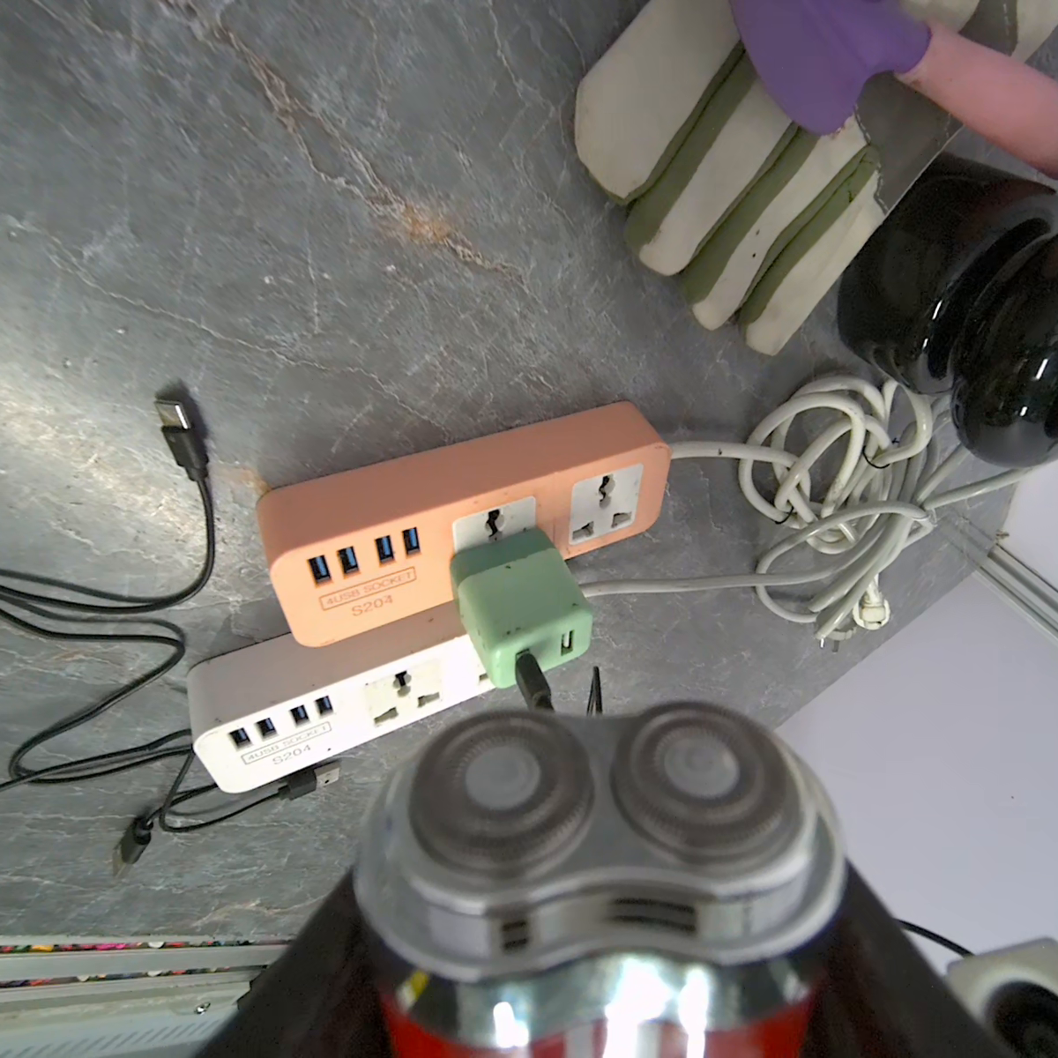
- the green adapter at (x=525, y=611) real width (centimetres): 4.2
